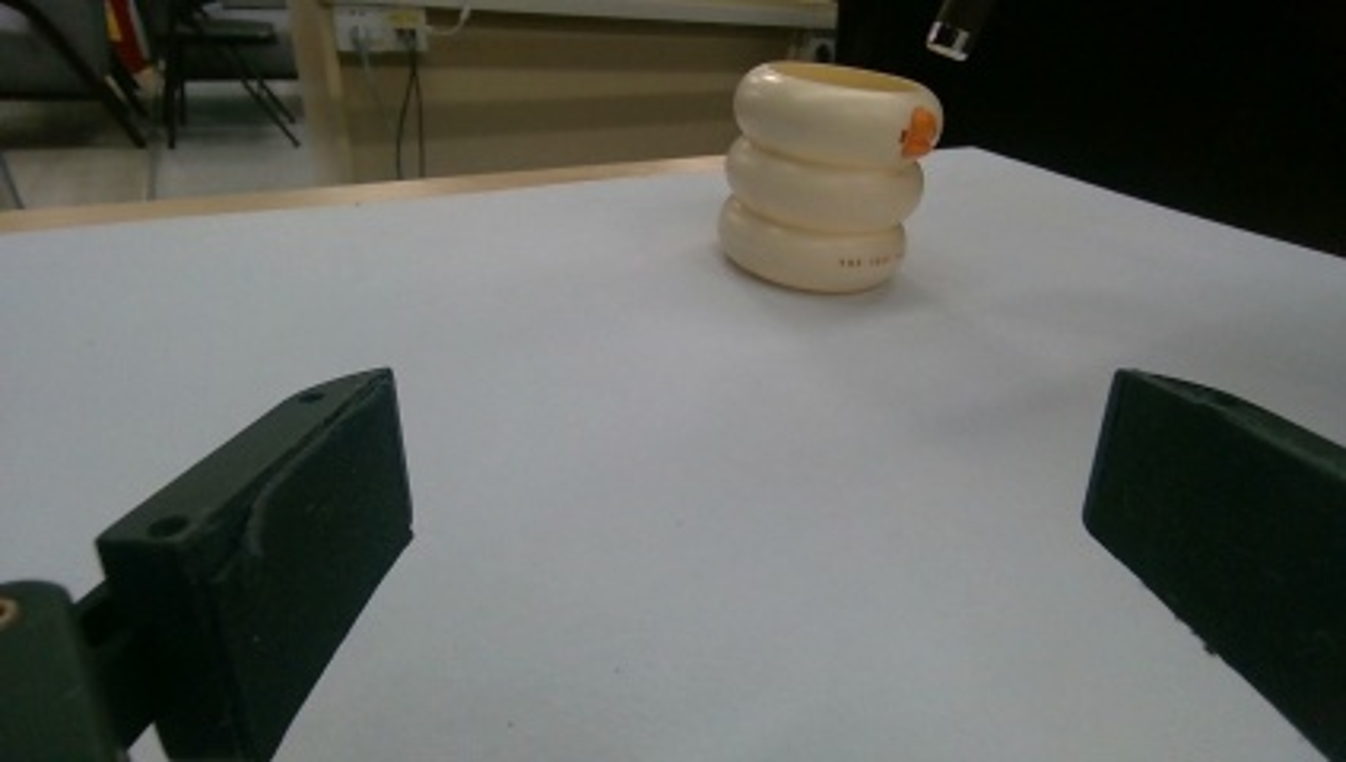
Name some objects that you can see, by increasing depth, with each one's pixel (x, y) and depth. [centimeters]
cream ribbed cup: [823, 173], 32.3 cm
black chair: [185, 33], 273.2 cm

